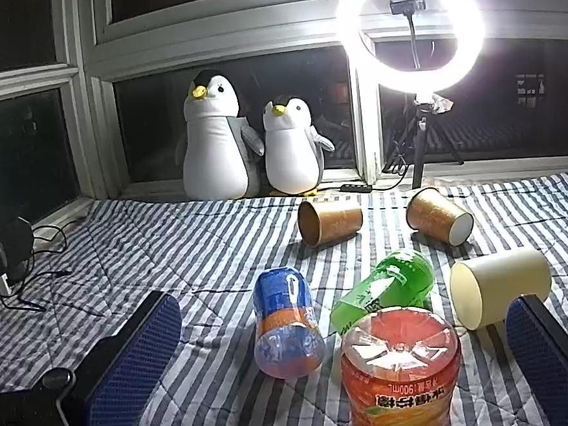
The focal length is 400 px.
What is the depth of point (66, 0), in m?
0.79
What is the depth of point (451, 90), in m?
0.89
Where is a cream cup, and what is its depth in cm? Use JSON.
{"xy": [502, 289], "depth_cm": 37.1}
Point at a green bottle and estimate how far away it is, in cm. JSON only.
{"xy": [385, 289], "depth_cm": 39.4}
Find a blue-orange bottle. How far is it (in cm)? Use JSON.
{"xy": [286, 325], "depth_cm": 33.7}
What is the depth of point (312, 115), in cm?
93.5
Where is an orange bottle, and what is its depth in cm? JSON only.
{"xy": [400, 380], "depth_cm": 22.8}
